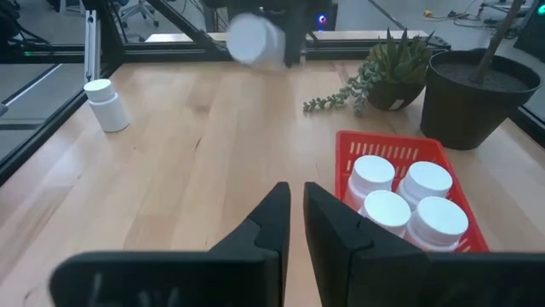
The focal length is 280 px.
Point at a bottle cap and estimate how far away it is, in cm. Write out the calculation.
Position in the image: (99, 89)
Edges: (88, 96), (111, 84)
Size in pixels = sqrt((111 - 88)^2 + (96 - 84)^2) = 26 px
True size: about 3.4 cm
Distance from the camera = focal length * true size / size in pixels = 280 * 3.4 / 26 = 36.6 cm
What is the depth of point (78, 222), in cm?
29.7
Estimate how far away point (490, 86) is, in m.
0.34
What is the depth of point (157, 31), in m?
3.18
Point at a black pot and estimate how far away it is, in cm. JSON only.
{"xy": [466, 110], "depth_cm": 33.3}
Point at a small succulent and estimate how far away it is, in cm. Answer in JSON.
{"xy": [394, 64], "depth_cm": 39.4}
